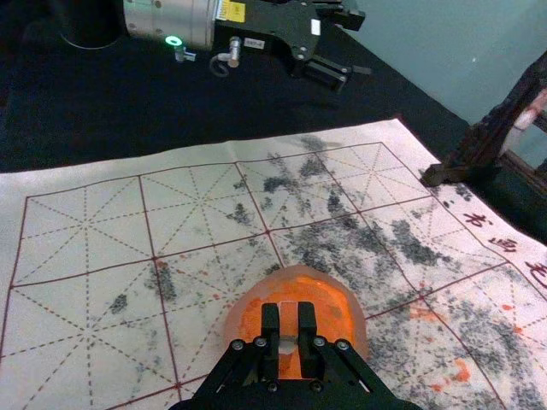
<question>In this image, which is closer: pixel (402,114) or the spot near (288,321)?</question>
<answer>The spot near (288,321)</answer>
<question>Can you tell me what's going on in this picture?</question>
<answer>A black gripper reaches over a round orange item on a smudged white cloth with a red grid, while another robot arm hangs above a dark surface behind it.</answer>
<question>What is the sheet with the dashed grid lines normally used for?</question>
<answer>Practising calligraphy</answer>
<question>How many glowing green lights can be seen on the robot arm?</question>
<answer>One</answer>
<question>Depth estimate for pixel (297,33), please. Report lengths in centimeters.</question>
<answer>Approx. 30.6 cm</answer>
